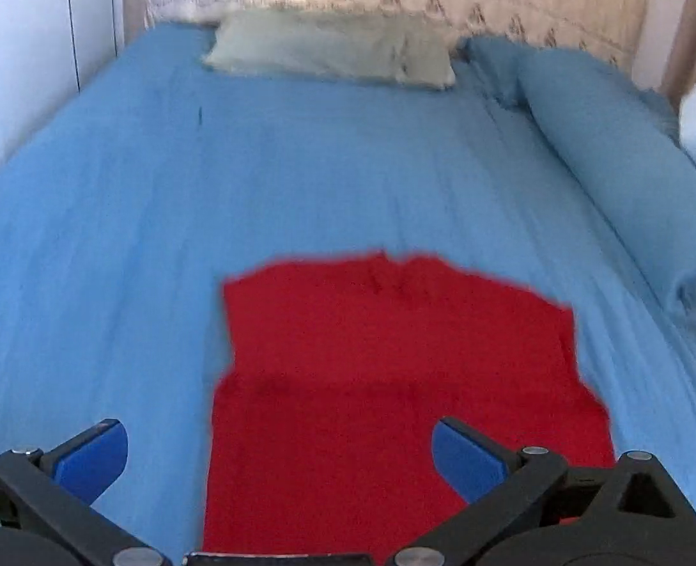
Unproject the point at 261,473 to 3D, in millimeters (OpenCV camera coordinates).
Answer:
(-75, 169, 395)

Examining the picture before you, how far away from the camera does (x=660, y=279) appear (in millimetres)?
674

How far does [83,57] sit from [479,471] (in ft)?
5.083

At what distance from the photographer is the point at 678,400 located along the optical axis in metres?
0.546

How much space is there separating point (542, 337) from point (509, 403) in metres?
0.126

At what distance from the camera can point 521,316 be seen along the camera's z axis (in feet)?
1.986

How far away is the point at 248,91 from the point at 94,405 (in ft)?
2.721

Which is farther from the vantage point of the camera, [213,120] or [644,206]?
[213,120]

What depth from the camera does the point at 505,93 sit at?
1240 mm

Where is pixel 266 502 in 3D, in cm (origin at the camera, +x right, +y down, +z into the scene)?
(-6.6, 18.7, 37.4)

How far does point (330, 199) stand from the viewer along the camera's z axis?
0.736m

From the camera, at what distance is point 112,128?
79.9 cm

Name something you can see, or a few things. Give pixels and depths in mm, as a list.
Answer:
- red garment (401, 383): 496 mm
- bed (286, 178): 758 mm

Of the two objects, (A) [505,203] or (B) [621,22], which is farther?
(B) [621,22]

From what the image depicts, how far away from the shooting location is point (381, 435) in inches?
17.54

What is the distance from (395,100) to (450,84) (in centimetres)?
21.4

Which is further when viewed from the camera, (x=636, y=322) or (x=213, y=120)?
(x=213, y=120)

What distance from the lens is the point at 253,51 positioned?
1.117 metres
